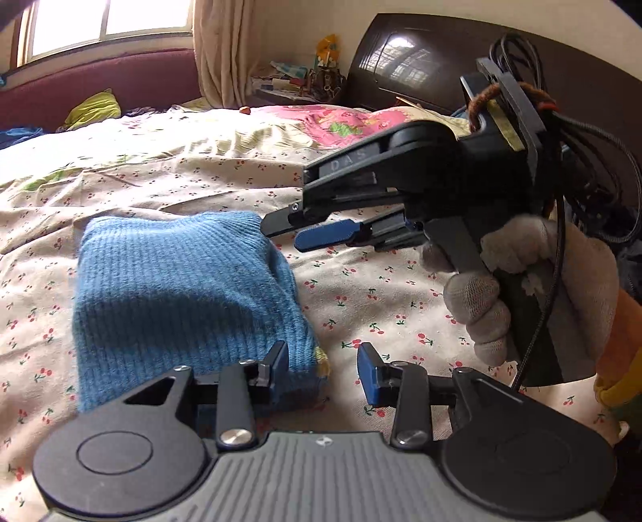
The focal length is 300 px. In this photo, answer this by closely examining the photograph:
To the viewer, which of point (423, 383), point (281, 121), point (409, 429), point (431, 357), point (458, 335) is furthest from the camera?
point (281, 121)

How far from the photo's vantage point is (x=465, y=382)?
0.09m

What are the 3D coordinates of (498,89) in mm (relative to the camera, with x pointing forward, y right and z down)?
(112, 90, -98)

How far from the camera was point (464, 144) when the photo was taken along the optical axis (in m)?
0.13

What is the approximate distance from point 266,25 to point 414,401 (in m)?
2.29

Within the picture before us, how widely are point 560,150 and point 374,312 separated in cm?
22.1

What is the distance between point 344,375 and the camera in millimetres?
224

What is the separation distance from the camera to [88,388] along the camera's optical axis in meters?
0.12

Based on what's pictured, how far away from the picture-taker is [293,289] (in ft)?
0.77

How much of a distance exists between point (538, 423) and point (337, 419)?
152 millimetres

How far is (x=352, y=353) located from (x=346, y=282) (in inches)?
3.22

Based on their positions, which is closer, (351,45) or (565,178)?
(565,178)

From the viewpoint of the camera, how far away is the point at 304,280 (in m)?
0.30

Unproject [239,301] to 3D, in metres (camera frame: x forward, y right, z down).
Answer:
(0.186, -0.054, 0.015)

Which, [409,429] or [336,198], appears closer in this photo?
[409,429]

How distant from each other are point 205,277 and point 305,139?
1.944 ft

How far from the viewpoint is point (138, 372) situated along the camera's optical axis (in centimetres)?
14.0

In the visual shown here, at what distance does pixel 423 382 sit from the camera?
89 millimetres

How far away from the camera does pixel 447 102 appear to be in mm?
861

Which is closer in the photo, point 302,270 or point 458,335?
point 458,335

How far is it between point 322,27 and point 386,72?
80.7cm

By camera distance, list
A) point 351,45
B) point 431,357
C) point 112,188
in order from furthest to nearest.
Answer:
point 351,45, point 112,188, point 431,357

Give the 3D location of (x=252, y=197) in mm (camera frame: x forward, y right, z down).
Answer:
(408, -101, -115)
